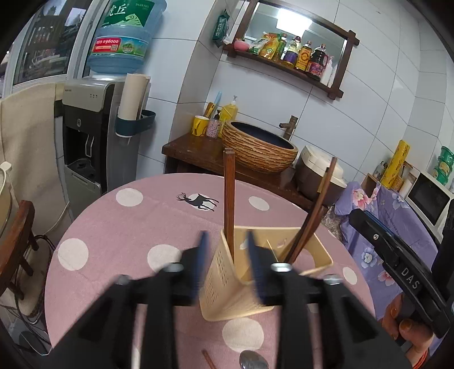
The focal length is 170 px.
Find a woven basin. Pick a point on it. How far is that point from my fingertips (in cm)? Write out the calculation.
Where the fingertips would meet: pixel (227, 235), depth ≈ 13.1 cm
Woven basin: pixel (259, 149), depth ≈ 66.2 cm
Forward = object depth - fingertip depth = 66.2 - 13.1 = 53.1 cm
Right of the fingertips ≈ 12.4 cm
Down from the fingertips ≈ -19.7 cm
Straight-line distance = sqrt(forward^2 + right^2 + down^2) = sqrt(53.1^2 + 12.4^2 + (-19.7)^2) = 58.0 cm
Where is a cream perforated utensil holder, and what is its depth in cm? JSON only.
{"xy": [227, 295], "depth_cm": 15.4}
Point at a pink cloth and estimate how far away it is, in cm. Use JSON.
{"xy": [119, 235], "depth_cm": 28.2}
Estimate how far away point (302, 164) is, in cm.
69.2
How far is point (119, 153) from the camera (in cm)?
62.8
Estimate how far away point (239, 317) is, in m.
0.228
